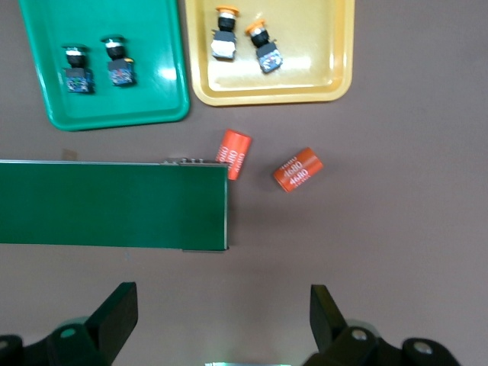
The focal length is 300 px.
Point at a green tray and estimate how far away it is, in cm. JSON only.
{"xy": [148, 23], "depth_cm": 49.7}
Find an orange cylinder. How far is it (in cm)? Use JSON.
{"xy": [303, 165], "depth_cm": 51.8}
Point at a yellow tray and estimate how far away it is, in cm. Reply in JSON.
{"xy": [313, 30], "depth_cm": 49.4}
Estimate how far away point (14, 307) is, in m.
0.639
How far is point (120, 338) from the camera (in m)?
0.129
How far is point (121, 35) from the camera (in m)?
0.488
